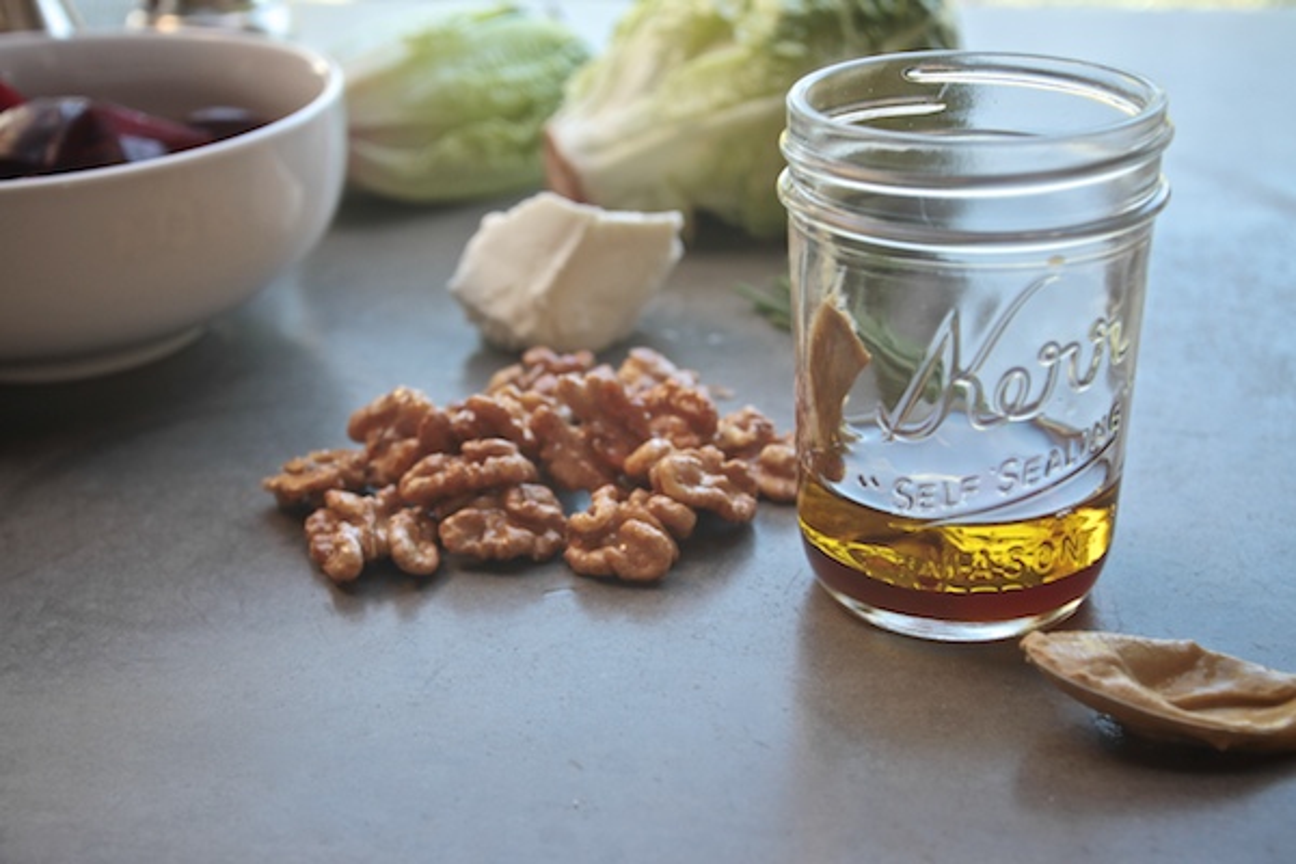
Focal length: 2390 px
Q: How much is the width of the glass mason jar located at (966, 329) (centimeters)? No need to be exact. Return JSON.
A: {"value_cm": 7}
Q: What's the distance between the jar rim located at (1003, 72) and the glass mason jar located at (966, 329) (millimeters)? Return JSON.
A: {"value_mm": 65}
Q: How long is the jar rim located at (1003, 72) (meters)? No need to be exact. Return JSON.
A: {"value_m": 0.08}
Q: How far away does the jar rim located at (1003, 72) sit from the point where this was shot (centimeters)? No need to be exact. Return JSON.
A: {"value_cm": 54}
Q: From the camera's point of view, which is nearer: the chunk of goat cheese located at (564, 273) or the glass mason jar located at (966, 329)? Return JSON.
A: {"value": "glass mason jar"}
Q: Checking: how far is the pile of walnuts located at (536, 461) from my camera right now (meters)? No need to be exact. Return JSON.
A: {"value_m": 0.61}
